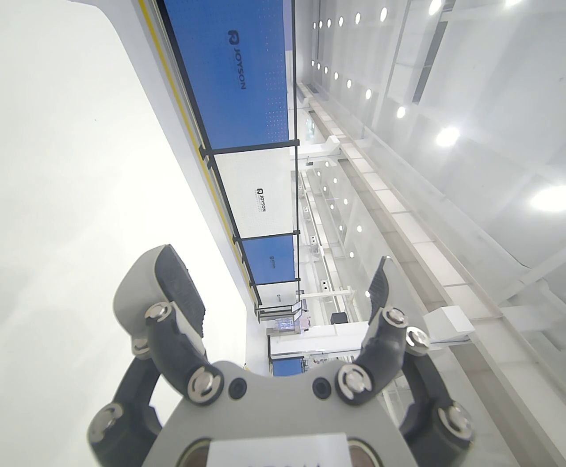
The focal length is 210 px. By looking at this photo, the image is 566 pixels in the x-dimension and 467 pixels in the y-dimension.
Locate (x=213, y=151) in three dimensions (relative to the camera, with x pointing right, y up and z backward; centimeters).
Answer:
(-74.6, 106.4, -220.2)

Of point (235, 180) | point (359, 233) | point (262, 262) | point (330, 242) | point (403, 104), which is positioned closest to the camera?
point (235, 180)

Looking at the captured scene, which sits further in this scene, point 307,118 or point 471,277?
point 307,118

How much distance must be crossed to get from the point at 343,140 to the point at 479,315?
534.3 centimetres

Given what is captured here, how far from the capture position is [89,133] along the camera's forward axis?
23.0cm

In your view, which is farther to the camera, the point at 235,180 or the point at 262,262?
the point at 262,262

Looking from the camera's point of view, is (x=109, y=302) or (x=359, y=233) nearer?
(x=109, y=302)

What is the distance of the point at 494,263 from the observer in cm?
301.4

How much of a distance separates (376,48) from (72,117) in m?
7.217

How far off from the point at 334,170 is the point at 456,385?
20.230ft

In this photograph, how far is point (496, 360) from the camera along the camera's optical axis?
268.4cm

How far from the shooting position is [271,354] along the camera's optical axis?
13.522 feet

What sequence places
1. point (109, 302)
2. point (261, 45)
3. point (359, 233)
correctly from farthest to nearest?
point (359, 233)
point (261, 45)
point (109, 302)

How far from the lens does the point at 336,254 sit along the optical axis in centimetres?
677.3

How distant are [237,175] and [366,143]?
16.216 ft

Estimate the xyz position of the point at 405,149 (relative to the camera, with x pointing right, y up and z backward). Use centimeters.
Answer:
(279.0, 218.9, -441.5)

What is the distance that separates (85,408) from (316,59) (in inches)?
456.21

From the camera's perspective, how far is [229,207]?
262.7 cm

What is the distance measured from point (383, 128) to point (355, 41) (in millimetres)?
3054

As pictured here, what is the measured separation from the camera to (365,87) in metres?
5.480

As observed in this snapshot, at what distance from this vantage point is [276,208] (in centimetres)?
262.9

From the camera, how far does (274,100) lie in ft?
6.346

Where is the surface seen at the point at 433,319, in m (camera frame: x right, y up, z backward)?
(2.657, -1.264, -3.435)
